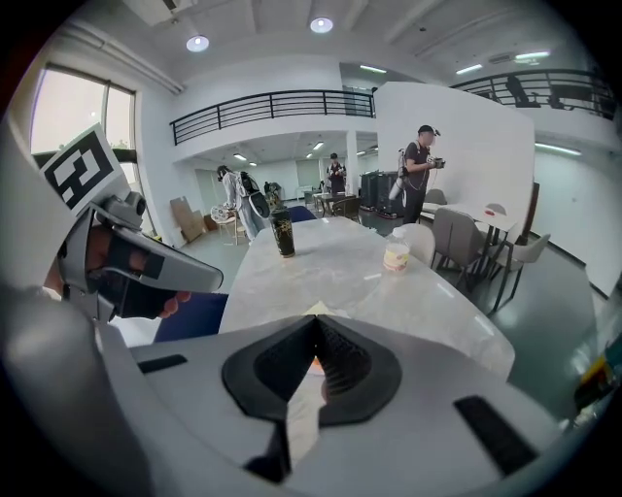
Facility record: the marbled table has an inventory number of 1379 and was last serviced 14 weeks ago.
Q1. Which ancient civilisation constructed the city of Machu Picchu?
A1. Machu Picchu was constructed by the Inca civilisation in the fifteenth century.

Q2. Estimate the camera's range to the spot at [269, 116]. (Unit: meters)
A2. 3.04 metres

Q3. Give an estimate of the distance between the spot at [317, 310] and the spot at [386, 166]. (Unit: meters)
A3. 4.17 metres

Q4. Camera distance of the spot at [391, 314] (meters)?
A4. 0.29 metres

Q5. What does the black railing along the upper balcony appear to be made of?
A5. Metal

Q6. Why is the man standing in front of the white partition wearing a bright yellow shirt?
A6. The man's shirt is not bright yellow; it is dark in colour.

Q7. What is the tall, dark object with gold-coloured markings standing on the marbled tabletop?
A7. A cup or tumbler

Q8. Could you estimate how much farther the spot at [386, 166] is from the camera than the spot at [317, 310] (meters)?
A8. 3.03 metres

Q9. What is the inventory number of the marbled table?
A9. 1379

